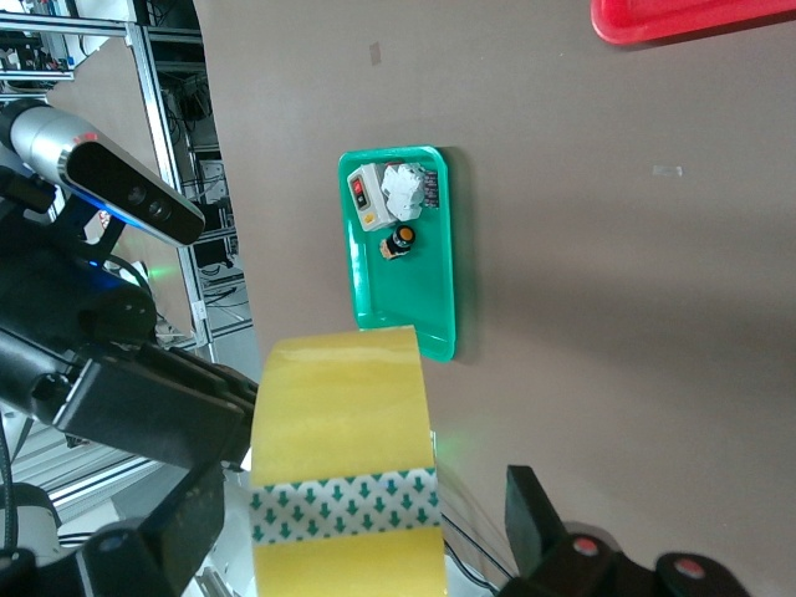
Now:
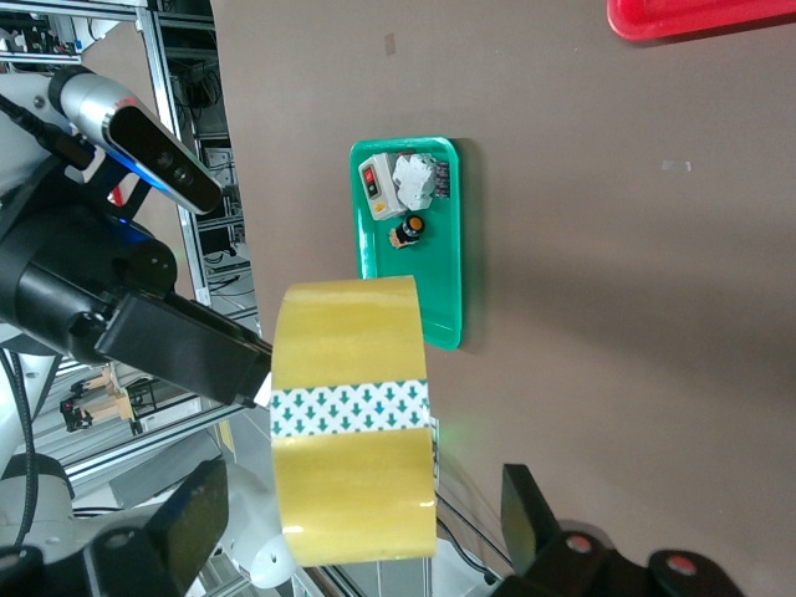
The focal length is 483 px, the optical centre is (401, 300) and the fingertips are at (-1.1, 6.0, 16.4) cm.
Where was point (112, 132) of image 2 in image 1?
[70, 172]
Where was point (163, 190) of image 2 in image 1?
[138, 227]
